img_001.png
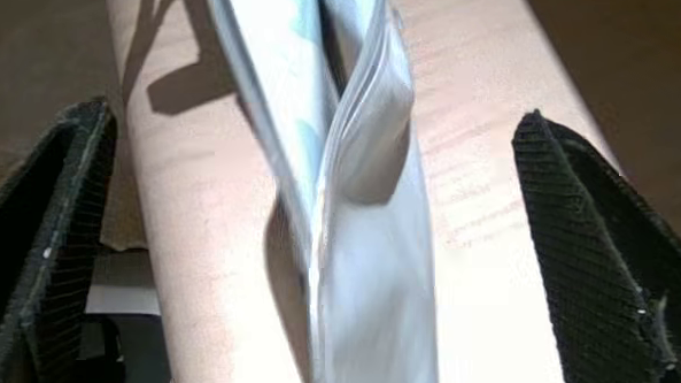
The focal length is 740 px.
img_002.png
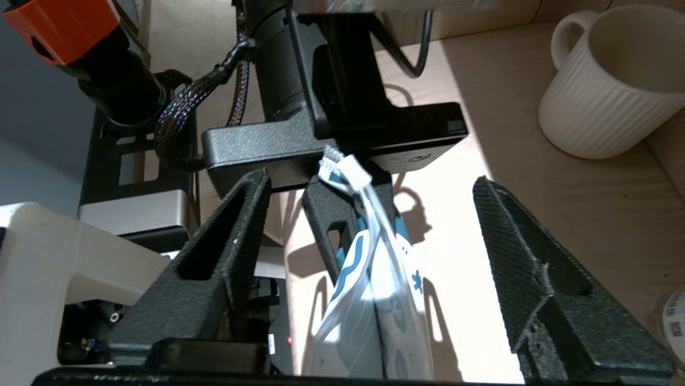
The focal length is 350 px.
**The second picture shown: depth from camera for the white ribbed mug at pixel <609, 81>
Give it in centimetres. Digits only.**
25.2

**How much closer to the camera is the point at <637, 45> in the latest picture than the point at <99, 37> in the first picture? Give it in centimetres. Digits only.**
111.4

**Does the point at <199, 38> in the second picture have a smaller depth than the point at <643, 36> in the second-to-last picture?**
no

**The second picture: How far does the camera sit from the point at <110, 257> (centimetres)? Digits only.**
28.9

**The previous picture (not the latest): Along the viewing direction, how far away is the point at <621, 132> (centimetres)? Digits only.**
34.5

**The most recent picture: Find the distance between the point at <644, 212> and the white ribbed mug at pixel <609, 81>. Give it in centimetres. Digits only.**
12.9

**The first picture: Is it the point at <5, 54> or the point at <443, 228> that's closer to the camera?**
point at <443, 228>

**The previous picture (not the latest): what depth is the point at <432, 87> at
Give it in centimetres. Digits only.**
36.0

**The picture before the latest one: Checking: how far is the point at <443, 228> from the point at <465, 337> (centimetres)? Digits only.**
4.8

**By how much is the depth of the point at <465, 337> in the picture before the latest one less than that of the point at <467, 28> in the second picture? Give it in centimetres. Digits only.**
9.4

